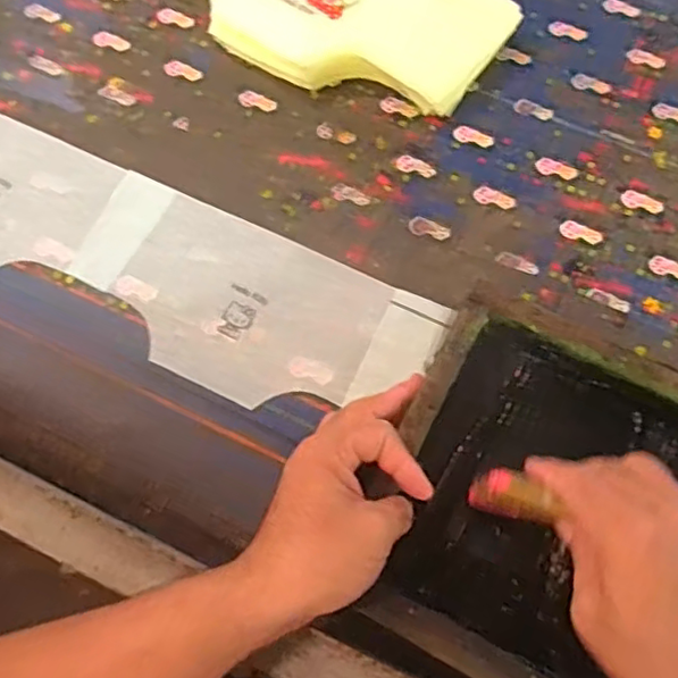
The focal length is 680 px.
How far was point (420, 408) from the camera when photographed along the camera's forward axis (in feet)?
1.543

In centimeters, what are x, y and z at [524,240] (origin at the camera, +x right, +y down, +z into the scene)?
(15.3, -8.2, 55.8)

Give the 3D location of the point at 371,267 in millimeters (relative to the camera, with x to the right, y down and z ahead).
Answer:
(27, -58, 547)

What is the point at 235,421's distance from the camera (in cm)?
51.8

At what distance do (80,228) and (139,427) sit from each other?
171mm

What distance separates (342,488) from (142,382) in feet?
0.679

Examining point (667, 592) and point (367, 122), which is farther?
point (367, 122)

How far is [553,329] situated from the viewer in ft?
1.602

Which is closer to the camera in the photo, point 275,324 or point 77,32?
point 275,324

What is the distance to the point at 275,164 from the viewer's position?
1.897 feet

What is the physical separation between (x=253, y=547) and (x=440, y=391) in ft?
0.538

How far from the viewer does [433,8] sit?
0.599m

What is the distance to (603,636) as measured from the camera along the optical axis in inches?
13.50

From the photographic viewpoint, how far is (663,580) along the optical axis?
323 millimetres

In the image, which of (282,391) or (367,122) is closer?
(282,391)

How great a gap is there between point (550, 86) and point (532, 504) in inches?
15.86

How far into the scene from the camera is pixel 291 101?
60.3 cm

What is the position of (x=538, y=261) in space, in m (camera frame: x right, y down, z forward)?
(0.163, -0.063, 0.550)

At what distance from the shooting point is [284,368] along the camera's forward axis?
20.48 inches

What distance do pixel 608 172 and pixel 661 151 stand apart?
2.21 inches

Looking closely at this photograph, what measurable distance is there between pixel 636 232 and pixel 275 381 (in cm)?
32.2

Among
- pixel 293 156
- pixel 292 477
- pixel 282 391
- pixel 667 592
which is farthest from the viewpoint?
pixel 293 156

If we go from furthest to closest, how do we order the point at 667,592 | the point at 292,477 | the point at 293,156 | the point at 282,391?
1. the point at 293,156
2. the point at 282,391
3. the point at 292,477
4. the point at 667,592
